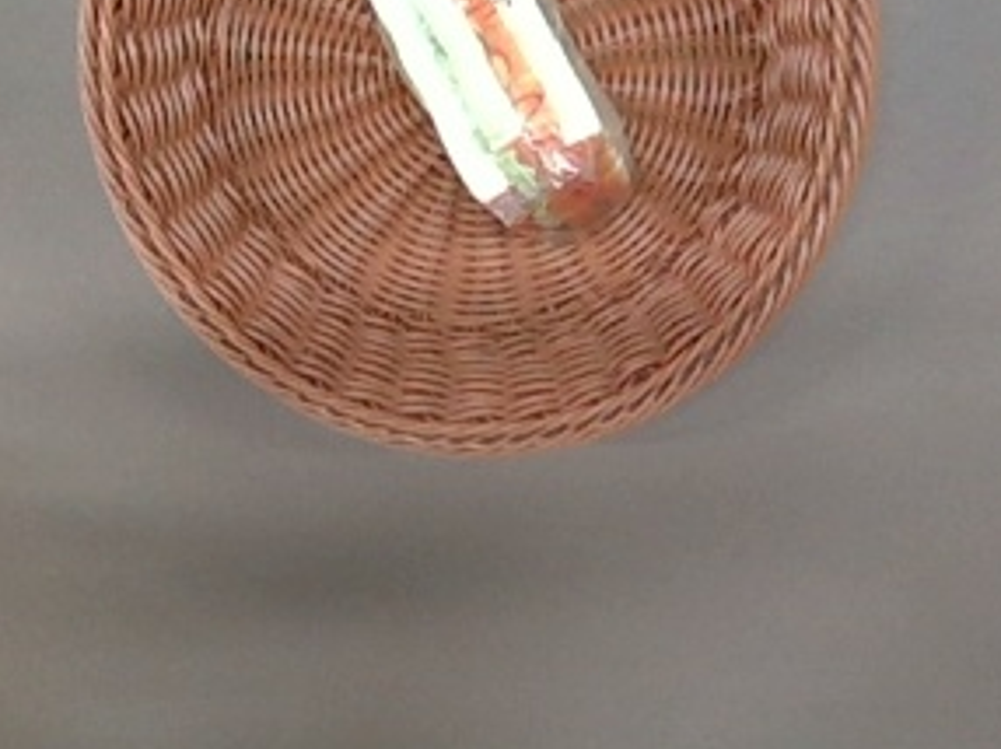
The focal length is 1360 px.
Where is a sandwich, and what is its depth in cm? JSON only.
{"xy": [484, 36], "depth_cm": 45.0}
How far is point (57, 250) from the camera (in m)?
0.58
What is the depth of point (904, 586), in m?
0.61
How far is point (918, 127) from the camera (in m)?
0.55
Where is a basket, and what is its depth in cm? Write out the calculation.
Position in the image: (211, 173)
Opposite edges: (82, 38), (876, 38)
Size in the image = 876 - 82 = 794 px
Physical size ~ 29.0 cm
Distance = focal length * physical size / size in the image = 1360 * 29.0 / 794 = 49.7 cm
